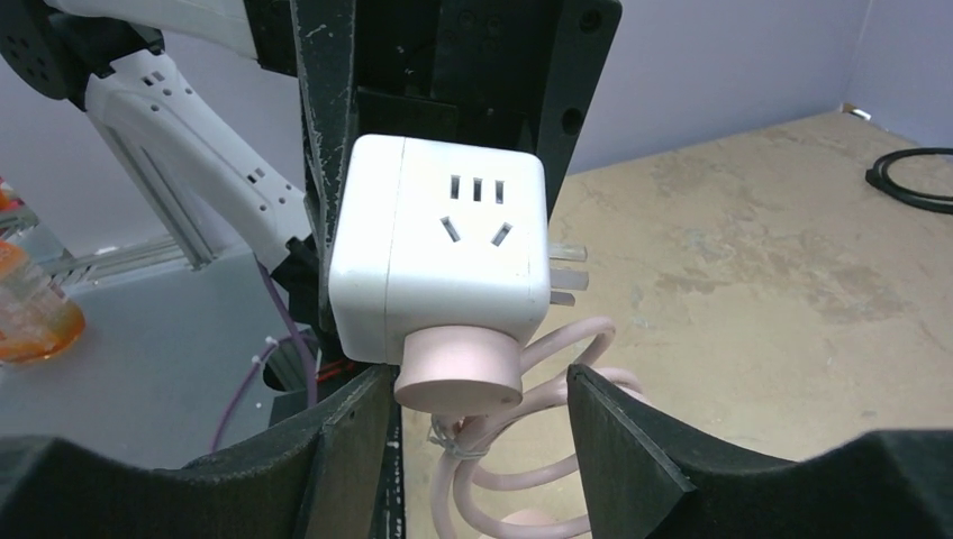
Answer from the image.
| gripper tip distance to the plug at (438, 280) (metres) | 0.04 |
